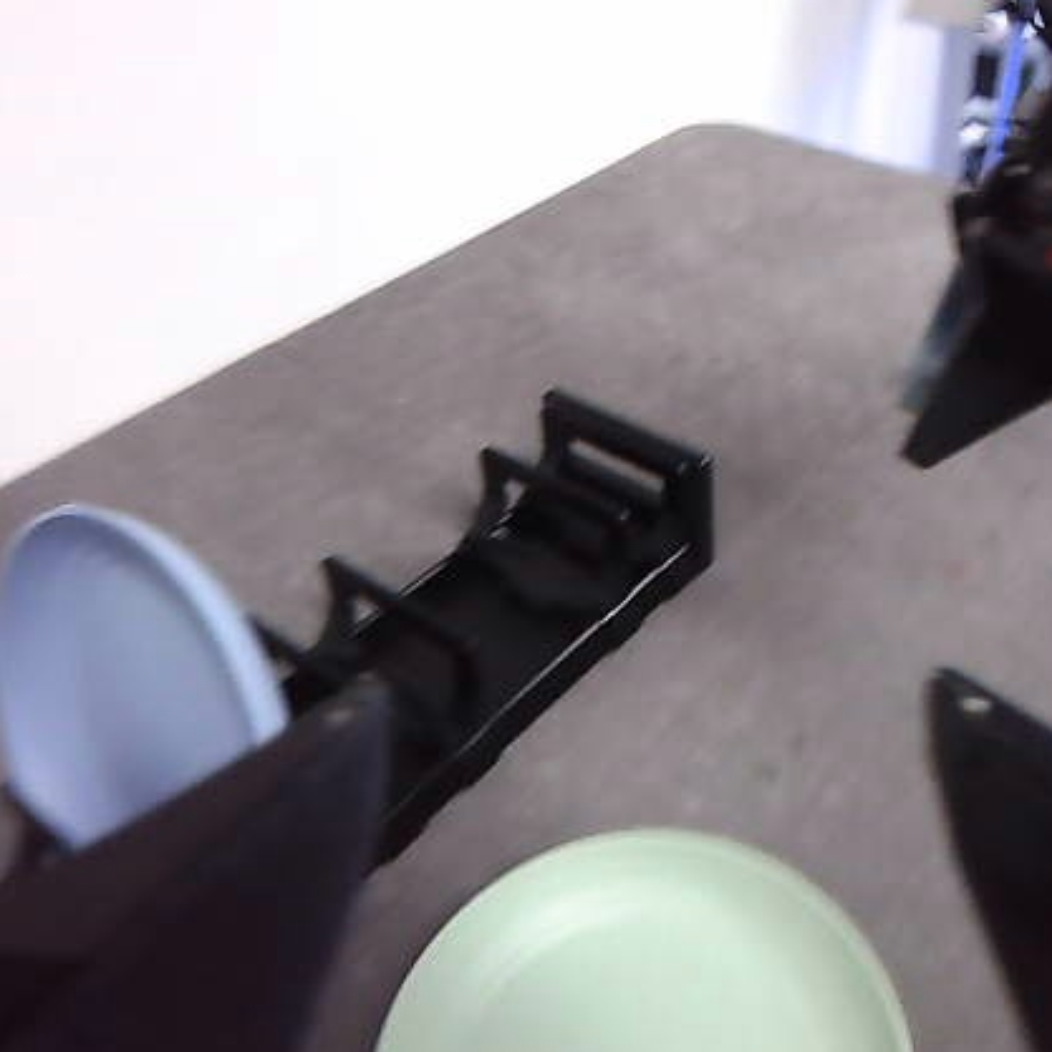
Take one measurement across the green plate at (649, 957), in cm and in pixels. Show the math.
Actual size ≈ 18.3 cm
Edge pixels: (422, 957), (876, 957)
Apparent size = 876 − 422 = 454 px
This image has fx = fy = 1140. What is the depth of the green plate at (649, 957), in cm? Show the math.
Depth = focal length × actual size ÷ apparent size = 1140 × 18.3 ÷ 454 = 46.0 cm
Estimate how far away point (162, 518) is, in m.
0.731
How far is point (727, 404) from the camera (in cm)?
80.2
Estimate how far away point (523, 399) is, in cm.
81.7
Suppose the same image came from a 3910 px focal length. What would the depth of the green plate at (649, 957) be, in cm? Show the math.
Depth = focal length × actual size ÷ apparent size = 3910 × 18.3 ÷ 454 = 157.6 cm
